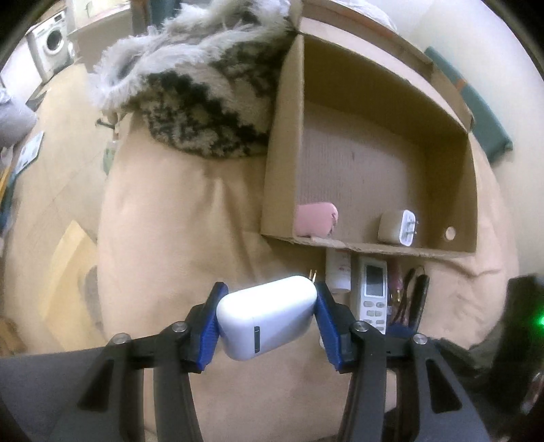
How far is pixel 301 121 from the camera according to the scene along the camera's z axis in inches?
5.13

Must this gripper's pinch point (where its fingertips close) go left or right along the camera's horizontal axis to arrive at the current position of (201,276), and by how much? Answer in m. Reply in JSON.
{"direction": "left", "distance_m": 0.065}

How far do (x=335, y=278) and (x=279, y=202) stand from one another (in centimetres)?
9.7

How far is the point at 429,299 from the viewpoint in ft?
0.800

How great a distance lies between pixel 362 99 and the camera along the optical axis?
0.663 ft

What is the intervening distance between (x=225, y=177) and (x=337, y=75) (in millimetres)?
169

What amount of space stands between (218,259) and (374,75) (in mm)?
251

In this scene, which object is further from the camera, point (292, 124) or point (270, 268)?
point (270, 268)

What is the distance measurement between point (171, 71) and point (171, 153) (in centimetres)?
10.1

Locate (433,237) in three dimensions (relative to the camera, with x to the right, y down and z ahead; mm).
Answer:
(269, 10, 267)

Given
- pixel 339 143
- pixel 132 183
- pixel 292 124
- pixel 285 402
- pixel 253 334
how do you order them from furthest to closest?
pixel 339 143
pixel 132 183
pixel 285 402
pixel 292 124
pixel 253 334

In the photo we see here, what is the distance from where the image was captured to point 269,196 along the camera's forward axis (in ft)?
0.637

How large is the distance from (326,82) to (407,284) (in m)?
0.279

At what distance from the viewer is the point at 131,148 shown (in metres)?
0.216

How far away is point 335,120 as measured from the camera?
0.798 feet

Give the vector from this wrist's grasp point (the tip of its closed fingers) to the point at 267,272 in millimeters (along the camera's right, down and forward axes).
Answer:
(-3, 6, 72)

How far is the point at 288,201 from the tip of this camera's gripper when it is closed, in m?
0.058

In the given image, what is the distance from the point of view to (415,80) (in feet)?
0.591

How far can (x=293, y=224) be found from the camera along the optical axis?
130 millimetres

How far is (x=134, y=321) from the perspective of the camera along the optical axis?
15.7 centimetres

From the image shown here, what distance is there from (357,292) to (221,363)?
159 millimetres

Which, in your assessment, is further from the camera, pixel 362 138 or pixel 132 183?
pixel 362 138

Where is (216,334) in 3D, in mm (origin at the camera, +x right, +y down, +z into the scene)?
(-25, 48, 87)

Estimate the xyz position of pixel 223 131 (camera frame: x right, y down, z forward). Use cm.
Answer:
(-5.2, -11.2, 21.3)

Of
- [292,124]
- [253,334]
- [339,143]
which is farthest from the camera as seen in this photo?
[339,143]

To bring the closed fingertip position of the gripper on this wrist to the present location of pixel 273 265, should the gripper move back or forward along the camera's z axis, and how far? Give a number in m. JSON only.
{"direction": "forward", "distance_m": 0.076}

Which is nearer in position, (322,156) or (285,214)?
(285,214)
